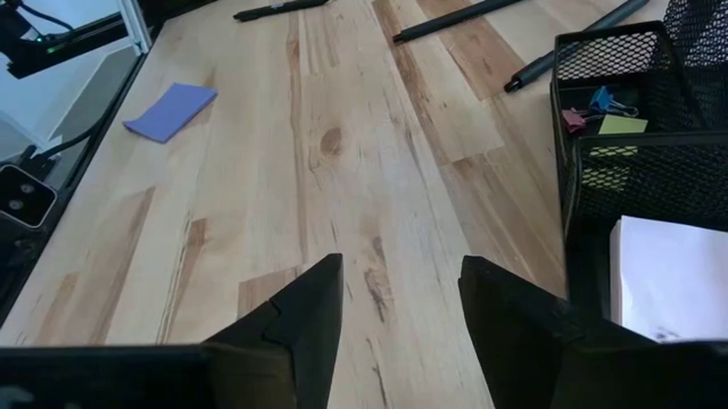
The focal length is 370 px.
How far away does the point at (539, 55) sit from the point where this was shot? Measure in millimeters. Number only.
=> 274
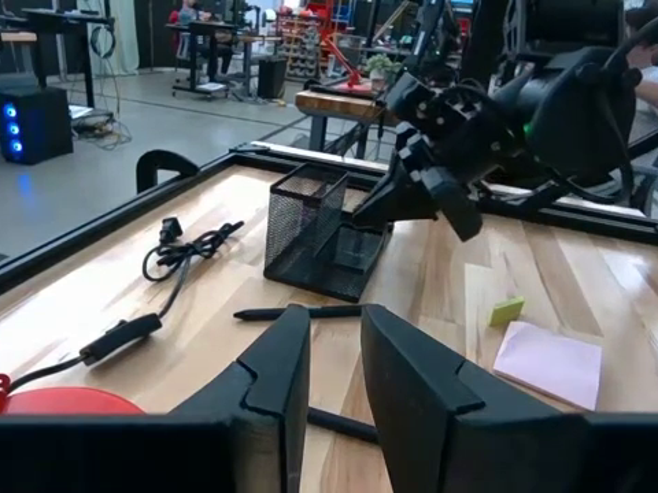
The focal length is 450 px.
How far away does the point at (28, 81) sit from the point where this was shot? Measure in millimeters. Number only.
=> 3160
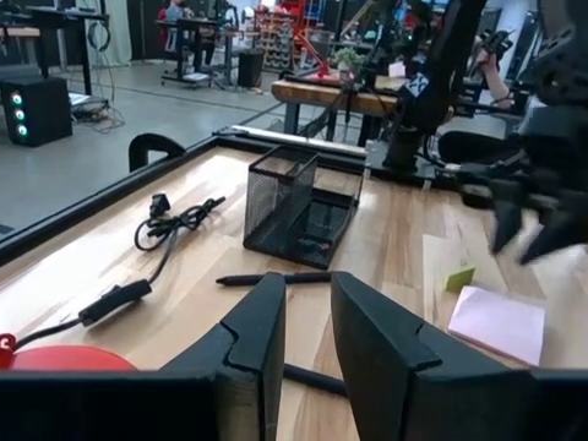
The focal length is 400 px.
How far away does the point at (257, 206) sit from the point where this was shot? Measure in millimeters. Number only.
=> 467
